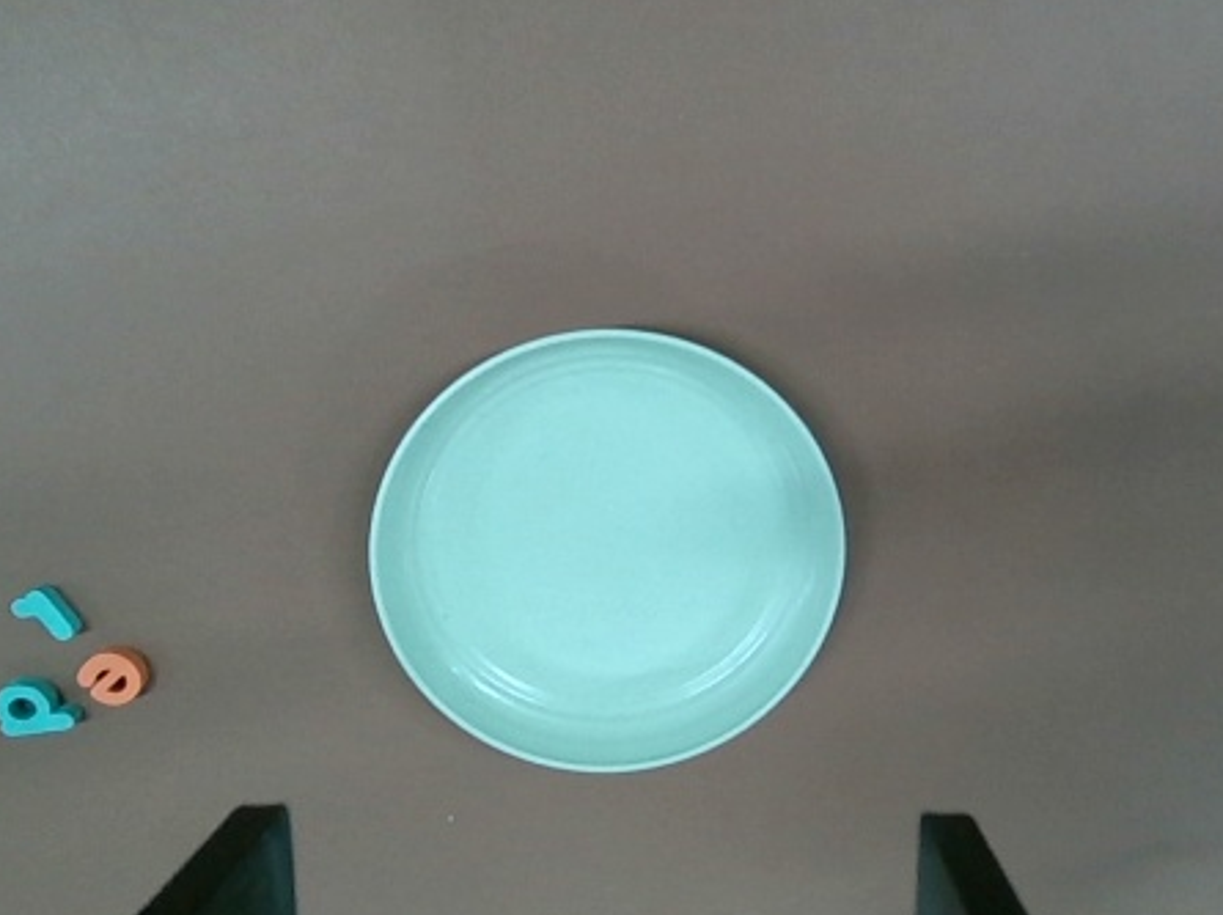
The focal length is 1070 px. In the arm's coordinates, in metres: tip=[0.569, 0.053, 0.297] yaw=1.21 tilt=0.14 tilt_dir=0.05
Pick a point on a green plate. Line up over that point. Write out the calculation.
Green plate: at (608, 534)
Going straight down, the gripper lands at: (612, 419)
Error right in the picture ≈ -0.003 m
Error up in the picture ≈ -0.051 m
Picture right, in the arm's axes = (cos(yaw), sin(yaw)) = (cos(1.21), sin(1.21)) = (0.353, 0.936)
Picture up, in the arm's axes = (-sin(yaw), cos(yaw)) = (-0.936, 0.353)
Move = error right × picture right + error up × picture up = -0.003 × (0.353, 0.936) + (-0.051) × (-0.936, 0.353) = (0.047, -0.021) m
Goal = tip + move = (0.569, 0.053) + (0.047, -0.021) = (0.616, 0.032) m
Length of the move = √(0.047² + (-0.021)²) = 0.051 m
Lined up to begin with (within 0.02 m)? 0.051 ≥ 0.02, so no
